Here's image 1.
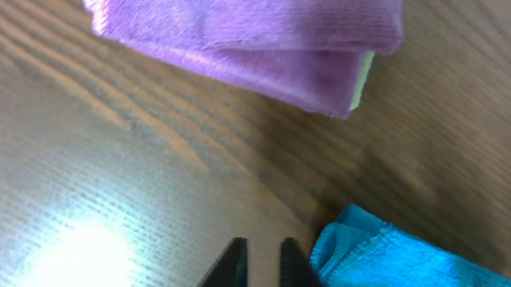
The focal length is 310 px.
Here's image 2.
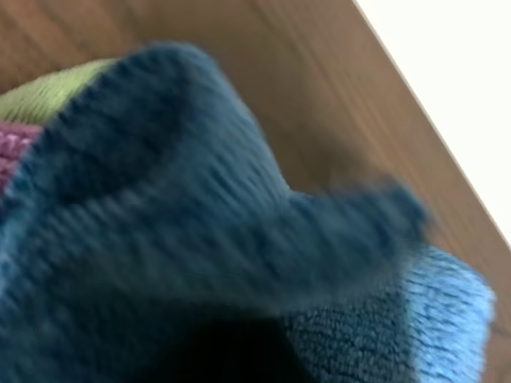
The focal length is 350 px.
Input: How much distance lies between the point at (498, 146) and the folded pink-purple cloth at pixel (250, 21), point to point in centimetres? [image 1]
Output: about 23.5 cm
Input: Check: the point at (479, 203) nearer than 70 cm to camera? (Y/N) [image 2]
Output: Y
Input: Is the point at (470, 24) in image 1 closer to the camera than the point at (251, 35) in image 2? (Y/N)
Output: N
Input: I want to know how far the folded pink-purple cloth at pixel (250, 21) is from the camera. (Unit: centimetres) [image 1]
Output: about 15.0 cm
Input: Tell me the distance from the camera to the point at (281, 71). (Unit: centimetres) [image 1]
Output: about 17.8 cm
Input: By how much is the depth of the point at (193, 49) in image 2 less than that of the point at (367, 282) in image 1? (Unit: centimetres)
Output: 4.8 cm
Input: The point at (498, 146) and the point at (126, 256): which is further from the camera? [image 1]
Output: the point at (498, 146)
